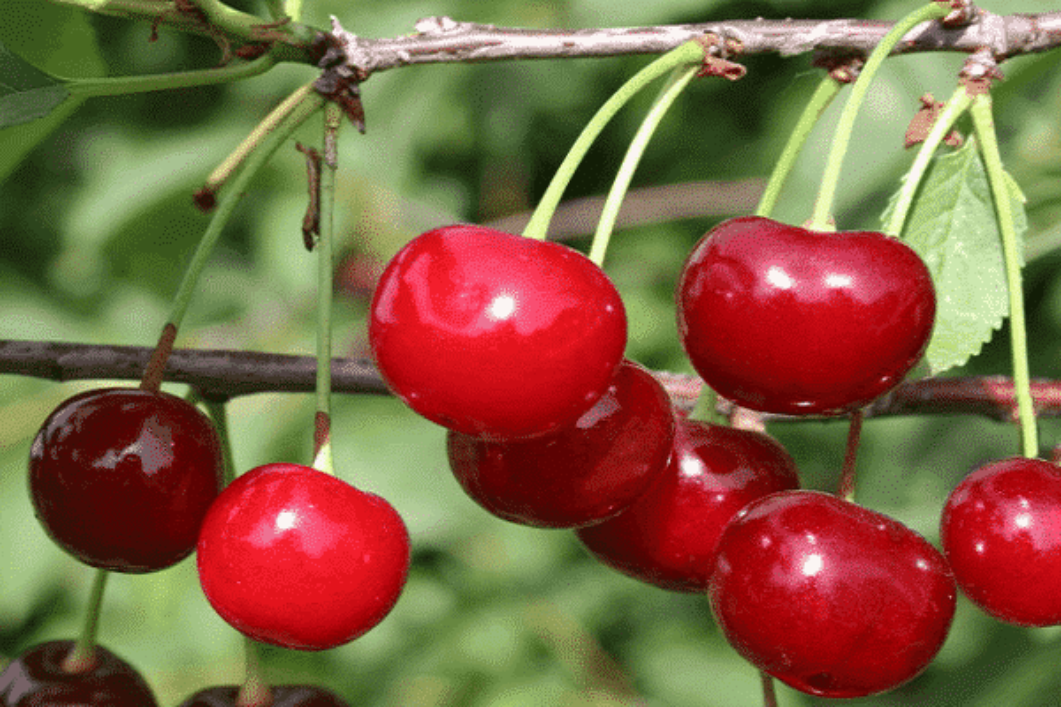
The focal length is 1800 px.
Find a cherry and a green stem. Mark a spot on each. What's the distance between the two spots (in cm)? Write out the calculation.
Cherry: at (803, 315), depth ≈ 14.3 cm
Green stem: at (1012, 266), depth ≈ 16.6 cm
Gap in the image plane ≈ 2.3 cm
Depth gap = 16.6 − 14.3 = 2.3 cm
Distance = √(gap in the image plane² + depth gap²) = √(2.3² + 2.3²) = 3.3 cm
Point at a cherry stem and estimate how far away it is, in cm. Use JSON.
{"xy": [324, 290], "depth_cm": 16.1}
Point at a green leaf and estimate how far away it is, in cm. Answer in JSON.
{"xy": [962, 253], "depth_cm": 17.5}
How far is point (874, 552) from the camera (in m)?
0.150
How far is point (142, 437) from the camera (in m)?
0.161
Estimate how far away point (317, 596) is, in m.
0.148
